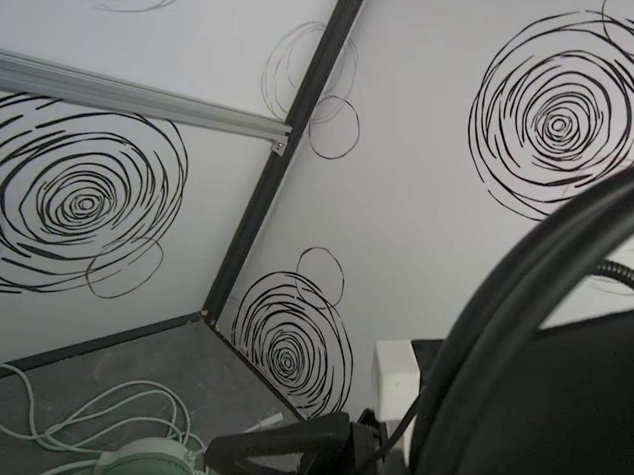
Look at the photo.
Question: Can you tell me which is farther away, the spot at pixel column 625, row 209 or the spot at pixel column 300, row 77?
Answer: The spot at pixel column 300, row 77.

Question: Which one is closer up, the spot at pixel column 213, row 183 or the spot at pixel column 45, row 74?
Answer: The spot at pixel column 45, row 74.

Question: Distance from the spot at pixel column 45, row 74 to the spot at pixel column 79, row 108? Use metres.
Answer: 0.080 m.

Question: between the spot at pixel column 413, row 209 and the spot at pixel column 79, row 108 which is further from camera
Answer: The spot at pixel column 413, row 209.

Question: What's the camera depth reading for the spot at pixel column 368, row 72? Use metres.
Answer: 0.808 m.

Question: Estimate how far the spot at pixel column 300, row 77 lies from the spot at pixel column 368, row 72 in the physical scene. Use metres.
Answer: 0.133 m.

